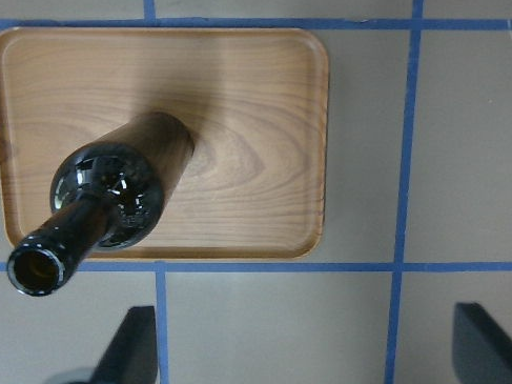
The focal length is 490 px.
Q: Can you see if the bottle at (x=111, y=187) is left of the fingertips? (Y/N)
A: Y.
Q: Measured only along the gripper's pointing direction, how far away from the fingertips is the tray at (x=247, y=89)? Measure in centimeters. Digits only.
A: 30.2
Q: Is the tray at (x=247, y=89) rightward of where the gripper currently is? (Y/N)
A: N.
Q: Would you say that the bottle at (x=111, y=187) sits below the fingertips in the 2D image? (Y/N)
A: N.
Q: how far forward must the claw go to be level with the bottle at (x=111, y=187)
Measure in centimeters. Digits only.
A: 13.0
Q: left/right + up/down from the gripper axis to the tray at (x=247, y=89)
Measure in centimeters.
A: 2.8 to the left and 7.4 up
